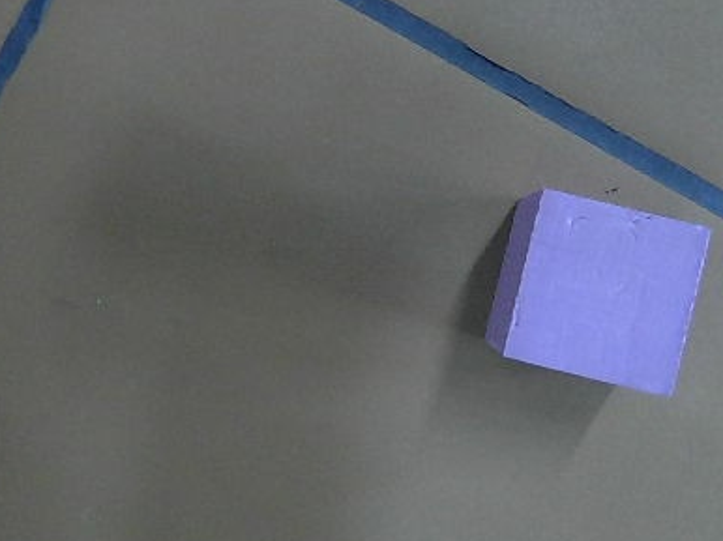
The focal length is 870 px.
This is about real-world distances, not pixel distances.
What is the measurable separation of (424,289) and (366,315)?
26 mm

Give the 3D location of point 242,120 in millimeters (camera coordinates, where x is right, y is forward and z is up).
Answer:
(-48, 356, 61)

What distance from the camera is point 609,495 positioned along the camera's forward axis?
353 millimetres

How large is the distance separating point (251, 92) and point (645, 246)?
0.551 feet

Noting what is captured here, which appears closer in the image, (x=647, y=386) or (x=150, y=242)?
(x=647, y=386)

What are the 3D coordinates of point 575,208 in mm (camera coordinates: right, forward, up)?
(73, 291, 21)

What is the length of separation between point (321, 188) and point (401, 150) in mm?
36

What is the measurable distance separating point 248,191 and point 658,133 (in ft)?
0.55

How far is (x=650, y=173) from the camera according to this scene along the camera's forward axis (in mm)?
347

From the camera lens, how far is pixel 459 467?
1.167ft

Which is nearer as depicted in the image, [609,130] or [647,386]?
[647,386]

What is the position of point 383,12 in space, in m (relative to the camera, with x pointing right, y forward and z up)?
(0.009, 0.351, 0.105)

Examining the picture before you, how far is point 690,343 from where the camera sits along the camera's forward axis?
0.35 metres

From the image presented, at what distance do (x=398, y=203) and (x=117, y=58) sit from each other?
129 millimetres

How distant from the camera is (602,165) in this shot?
0.35 meters

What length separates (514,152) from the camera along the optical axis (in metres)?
0.35

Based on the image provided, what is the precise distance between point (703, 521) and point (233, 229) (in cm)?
22.7

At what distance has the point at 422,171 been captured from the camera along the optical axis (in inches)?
13.87

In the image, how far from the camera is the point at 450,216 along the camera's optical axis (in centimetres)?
35.2

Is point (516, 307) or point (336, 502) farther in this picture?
point (336, 502)

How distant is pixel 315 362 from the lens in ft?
1.17
